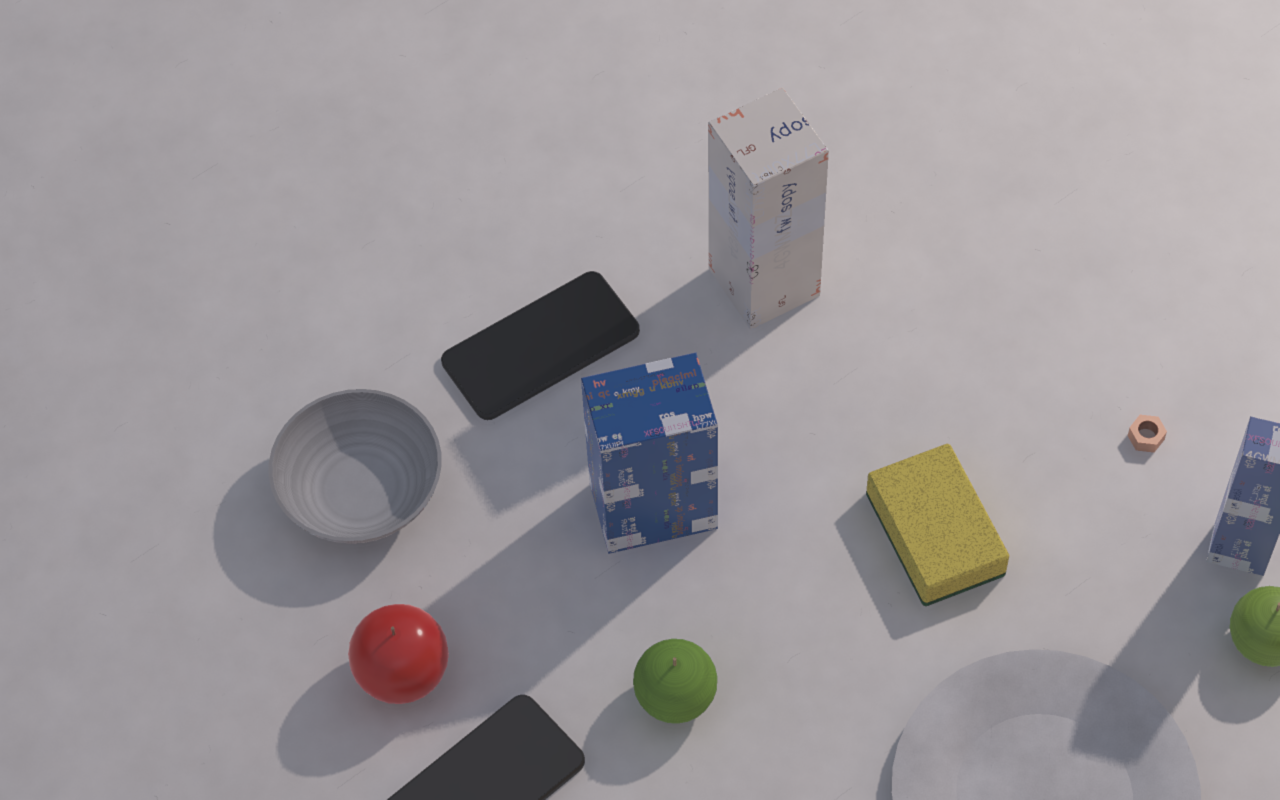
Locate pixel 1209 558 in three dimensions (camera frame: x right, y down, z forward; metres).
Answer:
(0.441, 0.123, 2.162)

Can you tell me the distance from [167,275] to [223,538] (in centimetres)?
25.6

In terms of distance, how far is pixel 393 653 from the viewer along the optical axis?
207.2cm

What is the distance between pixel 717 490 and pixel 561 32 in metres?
0.513

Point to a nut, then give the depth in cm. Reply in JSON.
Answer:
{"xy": [1150, 425], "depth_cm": 222.4}

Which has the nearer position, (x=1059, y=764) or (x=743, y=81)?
(x=1059, y=764)

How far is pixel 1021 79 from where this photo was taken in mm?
2406

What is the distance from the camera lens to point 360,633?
2089mm

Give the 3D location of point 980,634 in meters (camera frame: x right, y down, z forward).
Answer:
(0.261, 0.180, 2.143)

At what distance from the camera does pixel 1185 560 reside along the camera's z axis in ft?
7.121

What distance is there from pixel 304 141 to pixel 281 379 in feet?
0.777

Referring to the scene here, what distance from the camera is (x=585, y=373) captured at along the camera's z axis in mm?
2268

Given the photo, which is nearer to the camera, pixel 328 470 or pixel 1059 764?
pixel 1059 764

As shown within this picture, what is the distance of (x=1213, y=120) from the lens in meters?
2.380

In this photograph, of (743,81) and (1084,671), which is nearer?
(1084,671)

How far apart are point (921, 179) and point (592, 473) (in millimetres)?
414

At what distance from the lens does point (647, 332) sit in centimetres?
228.6

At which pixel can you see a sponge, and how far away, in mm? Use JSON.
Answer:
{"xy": [937, 524], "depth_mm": 2154}

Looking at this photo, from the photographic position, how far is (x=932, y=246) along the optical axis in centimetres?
232.2
